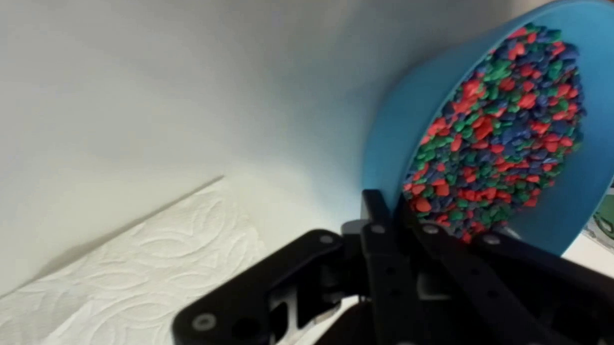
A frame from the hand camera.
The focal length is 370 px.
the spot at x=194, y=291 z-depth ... 202 mm
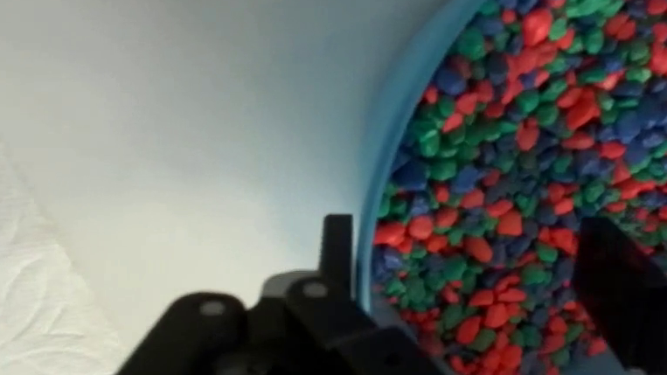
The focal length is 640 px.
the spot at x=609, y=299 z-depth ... 145 mm
